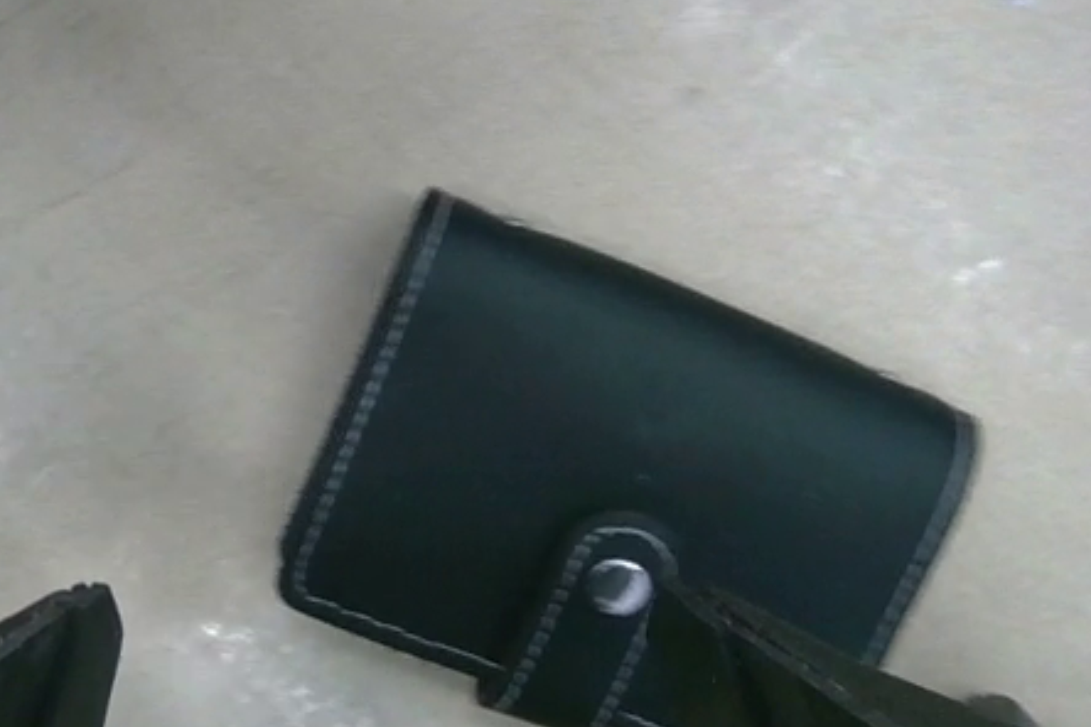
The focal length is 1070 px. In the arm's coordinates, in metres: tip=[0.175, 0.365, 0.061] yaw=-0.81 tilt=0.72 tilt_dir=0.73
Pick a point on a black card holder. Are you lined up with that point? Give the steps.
Black card holder: at (595, 440)
Spot straight below the gripper: (385, 521)
Error right in the picture ≈ 0.035 m
Error up in the picture ≈ 0.014 m
Picture right, in the arm's axes = (cos(yaw), sin(yaw)) = (cos(-0.81), sin(-0.81)) = (0.689, -0.724)
Picture up, in the arm's axes = (-sin(yaw), cos(yaw)) = (0.724, 0.689)
Move = error right × picture right + error up × picture up = 0.035 × (0.689, -0.724) + 0.014 × (0.724, 0.689) = (0.034, -0.016) m
New position = tip + move = (0.175, 0.365) + (0.034, -0.016) = (0.209, 0.349) m
Length of the move = √(0.034² + (-0.016)²) = 0.038 m
Lined up (within 0.02 m)? 0.038 ≥ 0.02, so no
